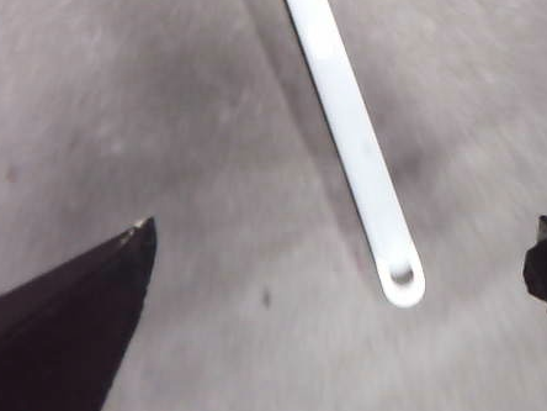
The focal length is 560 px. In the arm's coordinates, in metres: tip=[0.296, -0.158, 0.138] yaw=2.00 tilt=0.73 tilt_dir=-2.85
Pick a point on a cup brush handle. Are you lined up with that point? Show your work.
Cup brush handle: pixel (399, 265)
Where the gripper would land if lowered straight down: (314, 285)
Error right in the picture ≈ 0.038 m
Error up in the picture ≈ 0.009 m
Picture right, in the arm's axes = (cos(yaw), sin(yaw)) = (cos(2.00), sin(2.00)) = (-0.416, 0.909)
Picture up, in the arm's axes = (-sin(yaw), cos(yaw)) = (-0.909, -0.416)
Move = error right × picture right + error up × picture up = 0.038 × (-0.416, 0.909) + 0.009 × (-0.909, -0.416) = (-0.024, 0.031) m
Goal = tip + move = (0.296, -0.158) + (-0.024, 0.031) = (0.272, -0.127) m
Length of the move = √((-0.024)² + 0.031²) = 0.039 m
Lined up (within 0.02 m)? 0.039 ≥ 0.02, so no
